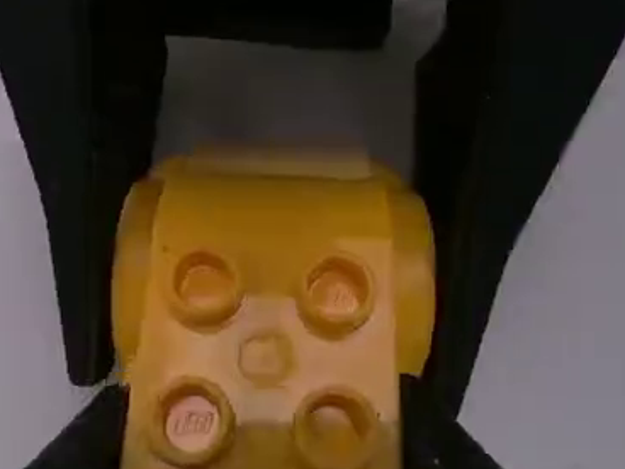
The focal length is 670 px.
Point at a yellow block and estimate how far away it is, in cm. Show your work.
Position in the image: (272, 277)
Endpoints: (123, 365), (422, 365)
Apparent size = 422 − 123 = 299 px
Physical size ≈ 4.1 cm
Distance from the camera = focal length × physical size / apparent size = 670 × 4.1 / 299 = 9.2 cm
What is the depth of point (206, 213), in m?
0.093
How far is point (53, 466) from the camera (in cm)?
6.8
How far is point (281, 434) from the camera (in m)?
0.080
